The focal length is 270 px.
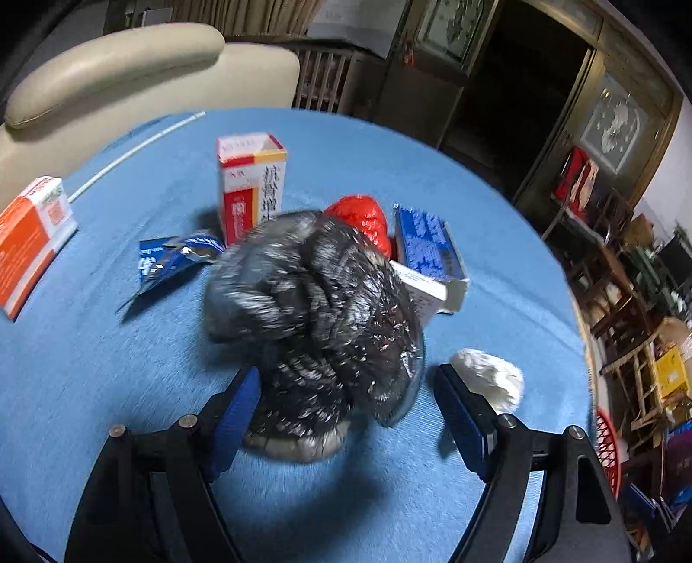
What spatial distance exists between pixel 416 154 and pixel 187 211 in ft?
1.418

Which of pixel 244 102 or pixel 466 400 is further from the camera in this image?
pixel 244 102

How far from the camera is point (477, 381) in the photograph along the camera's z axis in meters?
0.148

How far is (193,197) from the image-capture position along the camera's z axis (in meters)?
0.231

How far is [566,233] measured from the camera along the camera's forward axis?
1.684 meters

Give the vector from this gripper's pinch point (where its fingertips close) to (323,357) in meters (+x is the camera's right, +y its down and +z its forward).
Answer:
(-0.008, -0.011, -0.028)

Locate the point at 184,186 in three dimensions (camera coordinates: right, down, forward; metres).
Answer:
(-0.179, -0.124, 0.240)

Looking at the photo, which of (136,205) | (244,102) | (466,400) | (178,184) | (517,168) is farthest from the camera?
(517,168)

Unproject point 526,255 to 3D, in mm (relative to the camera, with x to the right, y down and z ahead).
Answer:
(281, -64, 340)

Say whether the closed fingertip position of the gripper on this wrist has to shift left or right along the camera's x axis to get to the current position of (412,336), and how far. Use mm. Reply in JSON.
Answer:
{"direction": "right", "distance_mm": 29}

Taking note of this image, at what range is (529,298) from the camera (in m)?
0.273

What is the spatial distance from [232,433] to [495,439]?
0.086 meters

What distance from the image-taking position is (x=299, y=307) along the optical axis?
97 millimetres

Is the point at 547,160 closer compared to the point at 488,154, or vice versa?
the point at 547,160

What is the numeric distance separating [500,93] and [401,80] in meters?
1.666

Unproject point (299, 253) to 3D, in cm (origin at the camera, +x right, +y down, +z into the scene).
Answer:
(-1.8, -1.8, 10.5)

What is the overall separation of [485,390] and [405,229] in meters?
0.142

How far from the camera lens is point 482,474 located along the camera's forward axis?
6.0 cm

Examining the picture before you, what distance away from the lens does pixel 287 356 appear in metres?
0.104

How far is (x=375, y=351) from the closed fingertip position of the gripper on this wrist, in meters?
0.034

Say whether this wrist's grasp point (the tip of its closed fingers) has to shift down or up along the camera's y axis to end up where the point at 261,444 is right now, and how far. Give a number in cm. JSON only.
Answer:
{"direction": "down", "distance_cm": 4.1}

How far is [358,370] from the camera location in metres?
0.102

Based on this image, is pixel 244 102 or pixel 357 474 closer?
pixel 357 474

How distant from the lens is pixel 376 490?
4.87 inches

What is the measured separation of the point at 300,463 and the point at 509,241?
397mm

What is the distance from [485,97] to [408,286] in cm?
335.0

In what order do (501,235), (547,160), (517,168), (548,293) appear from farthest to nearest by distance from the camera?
(517,168) > (547,160) > (501,235) > (548,293)
